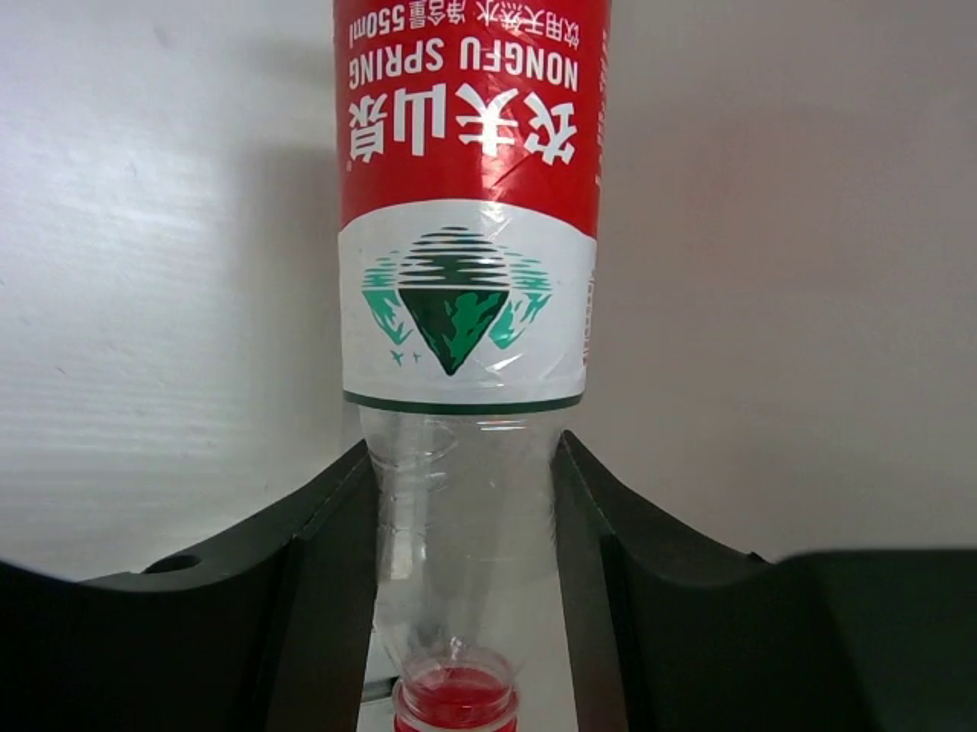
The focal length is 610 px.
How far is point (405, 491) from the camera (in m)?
0.12
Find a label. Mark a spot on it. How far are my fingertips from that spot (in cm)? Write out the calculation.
Where the fingertips would meet: pixel (470, 448), depth ≈ 14.9 cm
Label: pixel (469, 99), depth ≈ 10.6 cm
Ahead = object depth − fingertip depth = 10.6 − 14.9 = -4.3 cm
Right of the fingertips ≈ 0.1 cm
Down from the fingertips ≈ -6.7 cm
Distance = √(ahead² + right² + down²) = √((-4.3)² + 0.1² + (-6.7)²) = 8.0 cm
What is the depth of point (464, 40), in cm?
10.4
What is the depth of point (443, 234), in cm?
11.0
